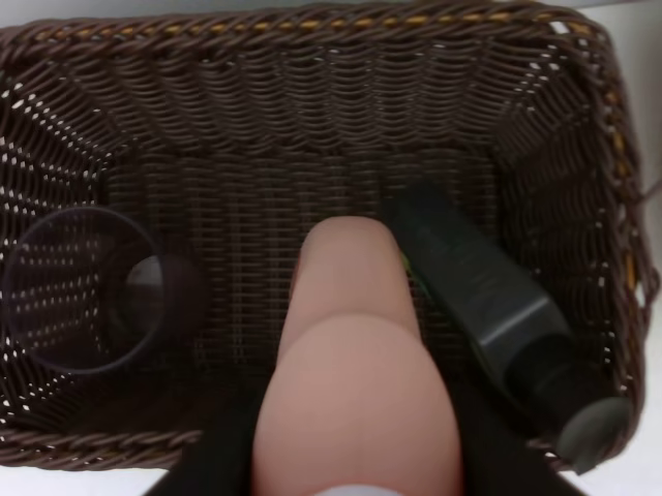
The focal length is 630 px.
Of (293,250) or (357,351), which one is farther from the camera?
(293,250)

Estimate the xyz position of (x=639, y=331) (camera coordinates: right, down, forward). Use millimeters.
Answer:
(121, 32, 252)

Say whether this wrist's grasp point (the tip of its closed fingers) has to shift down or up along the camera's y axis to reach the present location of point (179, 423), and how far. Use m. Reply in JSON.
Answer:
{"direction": "down", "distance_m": 0.045}

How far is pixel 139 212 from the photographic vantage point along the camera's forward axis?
363 millimetres

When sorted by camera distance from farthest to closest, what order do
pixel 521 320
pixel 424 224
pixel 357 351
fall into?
pixel 424 224, pixel 521 320, pixel 357 351

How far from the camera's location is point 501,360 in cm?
24.1

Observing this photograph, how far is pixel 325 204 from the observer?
356mm

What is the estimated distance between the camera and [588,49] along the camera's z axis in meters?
0.264

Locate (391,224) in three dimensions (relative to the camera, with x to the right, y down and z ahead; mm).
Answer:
(26, -13, 298)

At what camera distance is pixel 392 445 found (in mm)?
85

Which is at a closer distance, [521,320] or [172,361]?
[521,320]

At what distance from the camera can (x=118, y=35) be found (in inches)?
11.12

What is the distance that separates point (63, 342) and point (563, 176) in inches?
10.24

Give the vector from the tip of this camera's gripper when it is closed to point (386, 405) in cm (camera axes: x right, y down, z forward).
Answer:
(0.4, -0.8, -3.5)

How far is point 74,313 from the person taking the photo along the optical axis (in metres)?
0.337

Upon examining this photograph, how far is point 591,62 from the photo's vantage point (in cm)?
26.5

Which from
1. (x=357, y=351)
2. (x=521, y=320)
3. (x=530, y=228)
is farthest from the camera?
(x=530, y=228)

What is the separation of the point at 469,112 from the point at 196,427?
20.6 cm

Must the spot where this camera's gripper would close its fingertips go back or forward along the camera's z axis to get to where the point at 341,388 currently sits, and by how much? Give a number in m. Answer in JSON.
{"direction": "back", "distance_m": 0.033}

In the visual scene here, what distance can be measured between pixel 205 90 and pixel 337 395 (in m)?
0.256

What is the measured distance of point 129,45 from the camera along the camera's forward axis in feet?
0.929

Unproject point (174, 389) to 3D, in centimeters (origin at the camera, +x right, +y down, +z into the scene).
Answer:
(-8.4, 7.1, 32.8)

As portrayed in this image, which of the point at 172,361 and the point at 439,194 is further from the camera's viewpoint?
the point at 172,361

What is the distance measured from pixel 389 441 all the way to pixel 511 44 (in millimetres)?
239

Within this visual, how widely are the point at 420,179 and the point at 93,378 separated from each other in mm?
208

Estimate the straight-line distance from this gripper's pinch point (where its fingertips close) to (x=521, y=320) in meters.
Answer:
0.130

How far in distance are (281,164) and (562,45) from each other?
161 mm
